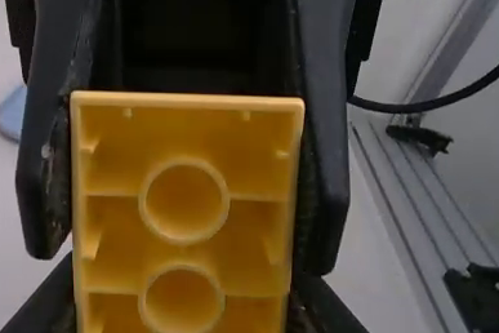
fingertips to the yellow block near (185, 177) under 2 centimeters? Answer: Nope.
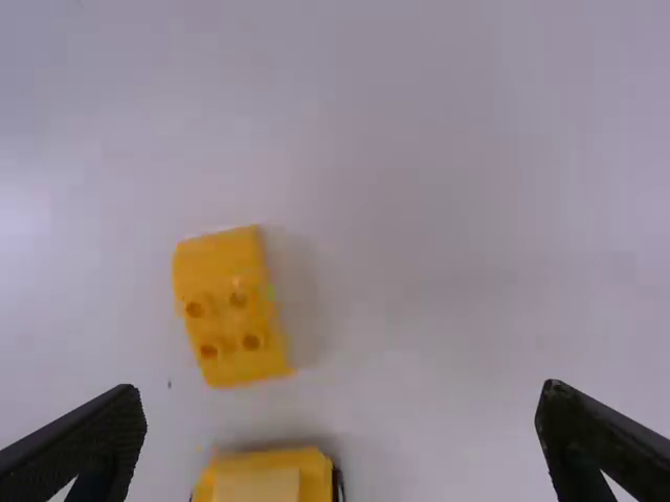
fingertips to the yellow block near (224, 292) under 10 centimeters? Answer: Yep.
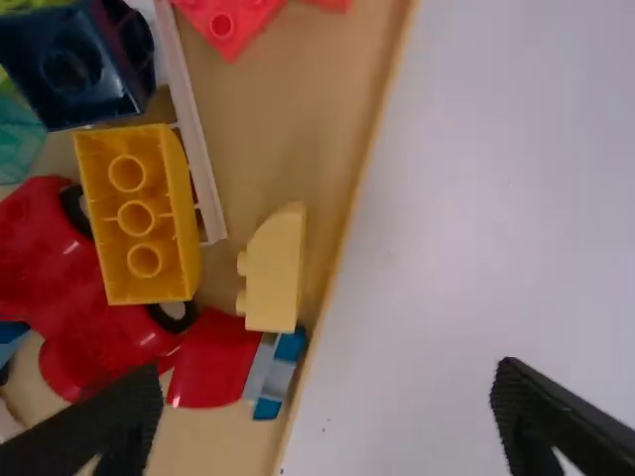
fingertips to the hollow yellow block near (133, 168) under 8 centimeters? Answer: Nope.
